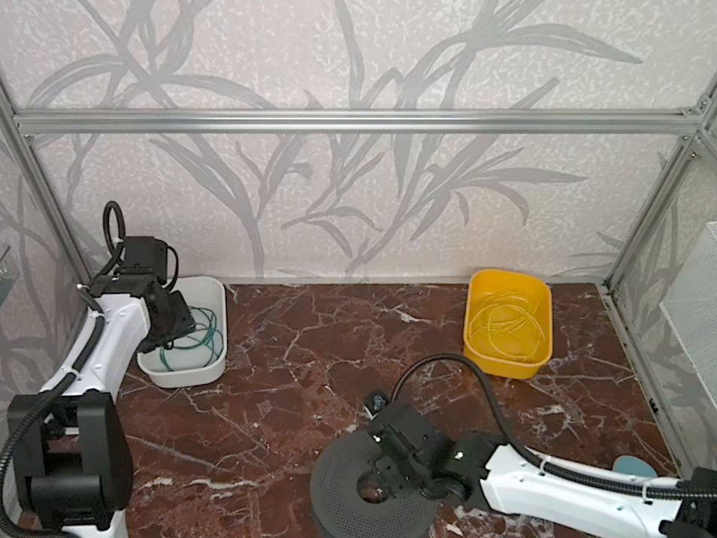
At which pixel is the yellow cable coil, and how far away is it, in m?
(511, 323), 1.135 m
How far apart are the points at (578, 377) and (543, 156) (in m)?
0.431
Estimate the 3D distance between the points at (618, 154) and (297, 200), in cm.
62.1
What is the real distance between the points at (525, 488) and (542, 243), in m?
0.800
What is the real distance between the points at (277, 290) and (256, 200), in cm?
20.6
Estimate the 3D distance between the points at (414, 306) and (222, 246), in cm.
43.8
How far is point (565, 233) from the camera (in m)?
1.197
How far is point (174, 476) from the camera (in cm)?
94.5
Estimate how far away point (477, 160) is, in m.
1.063
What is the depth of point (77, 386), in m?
0.541
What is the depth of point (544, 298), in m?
1.143
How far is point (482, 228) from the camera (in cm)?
118.7
